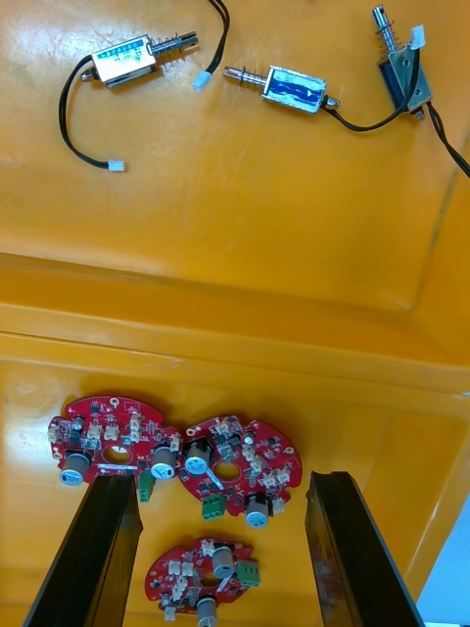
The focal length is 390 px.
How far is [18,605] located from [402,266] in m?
0.41

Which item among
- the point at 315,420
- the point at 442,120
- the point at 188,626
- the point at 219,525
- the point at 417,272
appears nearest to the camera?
the point at 442,120

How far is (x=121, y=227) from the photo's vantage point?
22.8 centimetres

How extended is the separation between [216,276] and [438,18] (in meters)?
0.18

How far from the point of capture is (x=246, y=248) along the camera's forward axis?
233 millimetres

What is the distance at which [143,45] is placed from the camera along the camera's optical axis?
190mm

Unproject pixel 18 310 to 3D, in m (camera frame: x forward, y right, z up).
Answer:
(0.170, -0.092, -0.003)

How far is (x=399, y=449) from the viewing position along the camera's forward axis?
0.25 m

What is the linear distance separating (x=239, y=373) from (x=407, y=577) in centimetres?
18.3

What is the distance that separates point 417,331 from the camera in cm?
22.3

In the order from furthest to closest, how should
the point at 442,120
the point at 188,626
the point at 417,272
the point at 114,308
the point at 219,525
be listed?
the point at 188,626 > the point at 219,525 > the point at 417,272 > the point at 442,120 > the point at 114,308

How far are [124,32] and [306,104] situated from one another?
3.98 inches

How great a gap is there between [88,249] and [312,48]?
16.7 centimetres

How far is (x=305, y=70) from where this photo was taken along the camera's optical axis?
0.668 feet

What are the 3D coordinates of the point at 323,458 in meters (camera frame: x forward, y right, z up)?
(0.275, 0.070, -0.111)

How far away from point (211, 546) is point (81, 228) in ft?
0.79

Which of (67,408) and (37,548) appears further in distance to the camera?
(37,548)

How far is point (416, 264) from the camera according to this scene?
23.7cm

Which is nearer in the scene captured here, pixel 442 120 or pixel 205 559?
pixel 442 120

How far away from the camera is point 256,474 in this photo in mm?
264

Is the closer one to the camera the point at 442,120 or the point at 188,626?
the point at 442,120

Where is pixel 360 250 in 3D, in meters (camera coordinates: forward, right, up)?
(0.234, 0.082, 0.033)

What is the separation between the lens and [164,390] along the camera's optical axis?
0.26m
